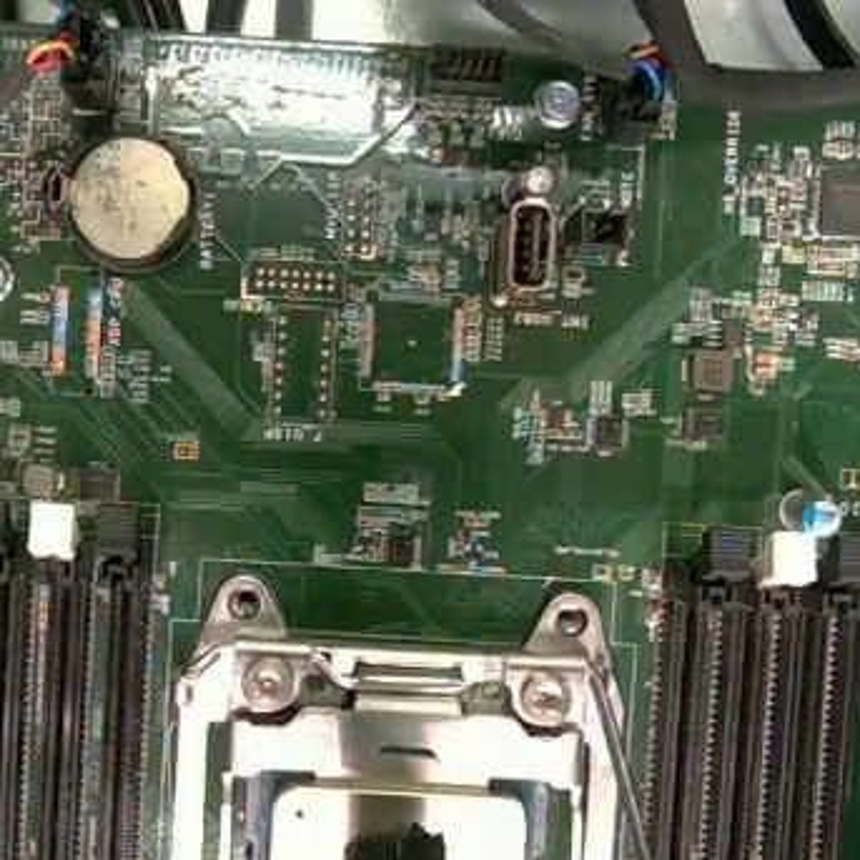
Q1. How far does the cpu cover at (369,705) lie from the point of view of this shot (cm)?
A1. Roughly 16.4 centimetres.

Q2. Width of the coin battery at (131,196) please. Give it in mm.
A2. Around 22 millimetres, I'd say.

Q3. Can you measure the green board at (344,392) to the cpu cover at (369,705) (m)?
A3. Close to 0.052 metres.

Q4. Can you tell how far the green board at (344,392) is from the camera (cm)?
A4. It's roughly 16.9 centimetres from the lens.

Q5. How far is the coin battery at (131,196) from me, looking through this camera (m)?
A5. Approximately 0.162 metres.

